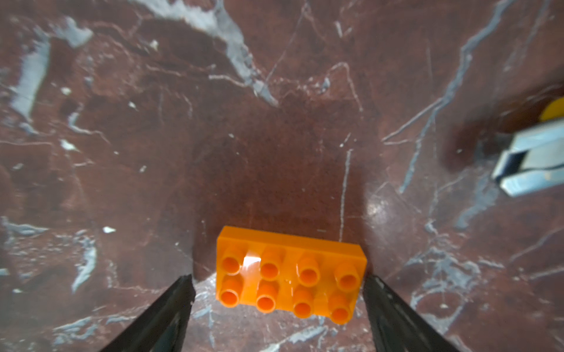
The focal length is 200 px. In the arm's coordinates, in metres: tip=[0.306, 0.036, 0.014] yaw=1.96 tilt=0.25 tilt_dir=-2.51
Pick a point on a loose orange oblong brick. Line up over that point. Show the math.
Loose orange oblong brick: pixel (290, 271)
Going straight down, the gripper lands at: (278, 285)
Gap right in the image ~ 0.005 m
Gap up in the image ~ 0.013 m
Image right, in the arm's axes = (cos(yaw), sin(yaw)) = (cos(1.96), sin(1.96)) = (-0.379, 0.925)
Image up, in the arm's axes = (-sin(yaw), cos(yaw)) = (-0.925, -0.379)
Move = gap right * image right + gap up * image up = 0.005 * (-0.379, 0.925) + 0.013 * (-0.925, -0.379) = (-0.014, 0.000) m
Goal = tip + move = (0.306, 0.036) + (-0.014, 0.000) = (0.292, 0.036) m
Distance to move = sqrt((-0.014)**2 + 0.000**2) = 0.014 m
Lined up already (within 0.02 m)? 0.014 < 0.02, so yes
